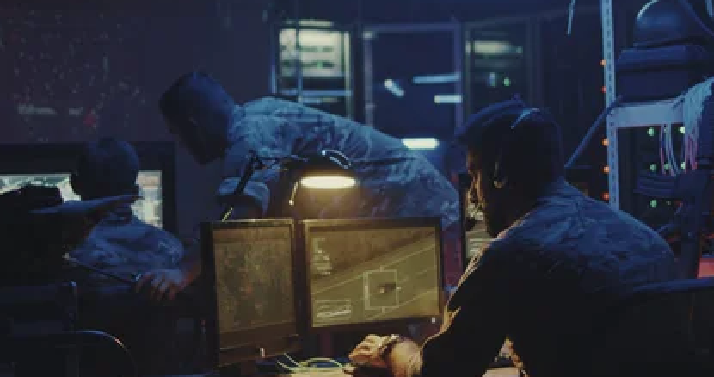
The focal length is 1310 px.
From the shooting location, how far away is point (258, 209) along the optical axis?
385 centimetres

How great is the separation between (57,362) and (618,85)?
2434 millimetres

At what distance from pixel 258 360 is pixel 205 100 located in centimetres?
116

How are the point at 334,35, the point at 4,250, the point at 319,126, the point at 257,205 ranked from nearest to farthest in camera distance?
the point at 4,250 → the point at 257,205 → the point at 319,126 → the point at 334,35

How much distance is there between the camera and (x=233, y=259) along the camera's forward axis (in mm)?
3396

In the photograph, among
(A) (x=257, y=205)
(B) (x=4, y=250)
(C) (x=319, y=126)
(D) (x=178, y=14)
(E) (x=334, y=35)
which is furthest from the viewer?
(E) (x=334, y=35)

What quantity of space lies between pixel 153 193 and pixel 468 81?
15.1ft

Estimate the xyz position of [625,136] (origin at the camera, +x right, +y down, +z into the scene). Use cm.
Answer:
(173, -33, 841)

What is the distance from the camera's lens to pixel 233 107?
458 centimetres

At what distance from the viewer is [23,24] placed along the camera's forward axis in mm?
6329

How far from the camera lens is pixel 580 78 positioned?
9.78 meters

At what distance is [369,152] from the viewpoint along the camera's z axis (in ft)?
15.8

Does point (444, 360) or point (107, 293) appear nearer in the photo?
point (444, 360)

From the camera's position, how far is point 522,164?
3.02 metres

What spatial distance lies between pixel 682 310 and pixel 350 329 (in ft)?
4.30

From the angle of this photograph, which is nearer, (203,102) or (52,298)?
(52,298)

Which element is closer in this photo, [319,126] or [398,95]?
[319,126]

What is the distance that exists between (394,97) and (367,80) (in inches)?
23.0

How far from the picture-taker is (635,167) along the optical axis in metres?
8.30

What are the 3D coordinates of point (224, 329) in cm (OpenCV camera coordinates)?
(-34, 36, 336)

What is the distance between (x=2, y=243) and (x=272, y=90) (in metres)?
4.62

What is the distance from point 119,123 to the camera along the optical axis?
258 inches

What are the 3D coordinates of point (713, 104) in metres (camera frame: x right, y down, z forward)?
(1.10, -0.26, 4.03)
